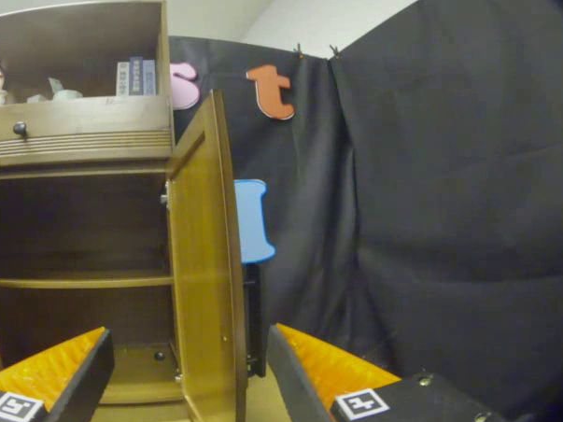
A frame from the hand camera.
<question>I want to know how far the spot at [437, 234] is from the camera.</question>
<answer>The spot at [437, 234] sits about 101.7cm away.</answer>
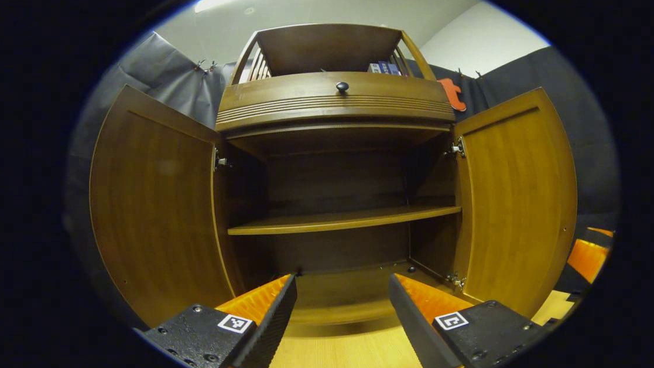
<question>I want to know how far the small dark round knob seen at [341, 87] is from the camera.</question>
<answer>The small dark round knob seen at [341, 87] sits about 33.9cm away.</answer>
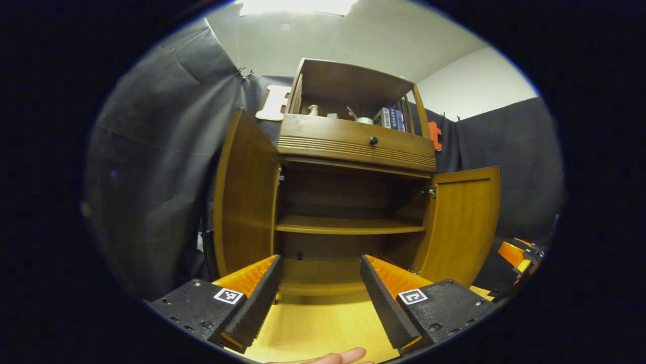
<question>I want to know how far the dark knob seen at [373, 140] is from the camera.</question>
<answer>The dark knob seen at [373, 140] sits about 45.2cm away.</answer>
